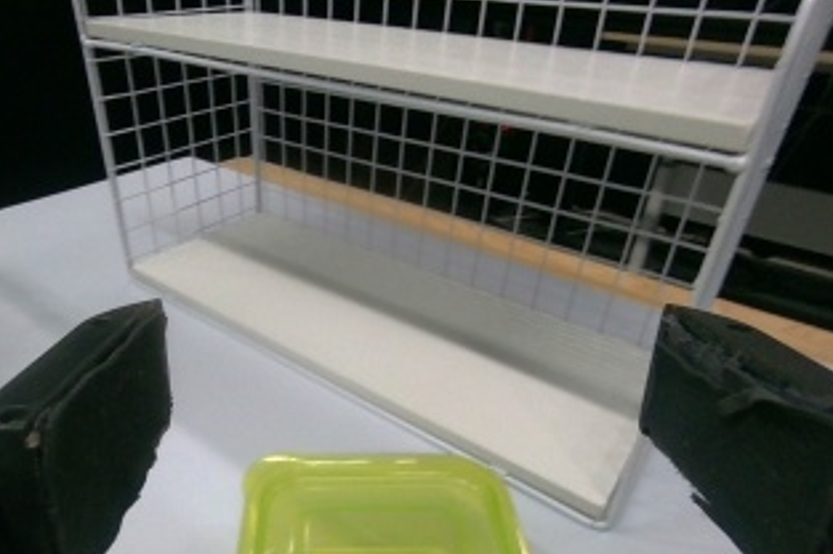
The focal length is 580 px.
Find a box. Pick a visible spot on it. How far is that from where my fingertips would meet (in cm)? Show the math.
Where the fingertips would meet: pixel (393, 339), depth ≈ 11.2 cm
Box: pixel (387, 542), depth ≈ 26.3 cm
Forward = object depth − fingertip depth = 26.3 − 11.2 = 15.1 cm
Right of the fingertips ≈ 0.9 cm
Down from the fingertips ≈ 10.1 cm
Distance = √(forward² + right² + down²) = √(15.1² + 0.9² + 10.1²) = 18.2 cm
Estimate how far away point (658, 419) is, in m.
0.077
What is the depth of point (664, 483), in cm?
31.4
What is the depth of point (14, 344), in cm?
40.7
